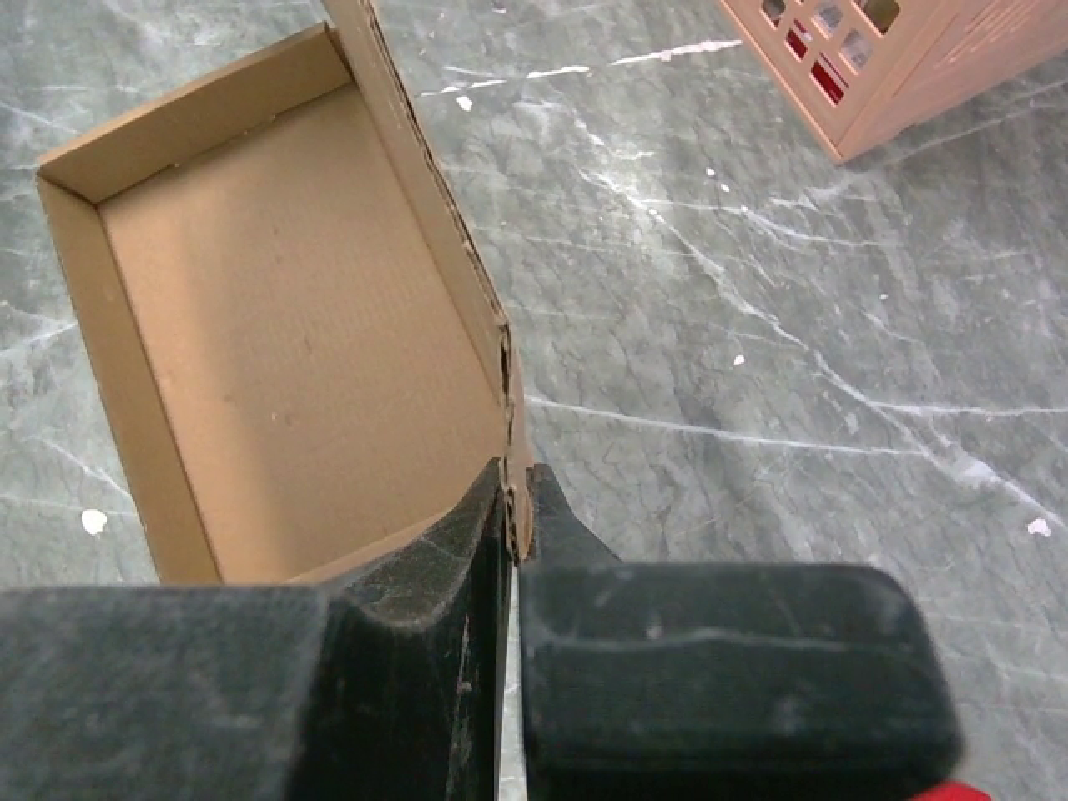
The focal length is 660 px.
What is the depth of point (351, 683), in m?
0.04
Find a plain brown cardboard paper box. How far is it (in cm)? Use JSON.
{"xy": [294, 326], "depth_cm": 27.0}
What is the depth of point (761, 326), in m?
0.29
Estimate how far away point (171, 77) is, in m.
0.31
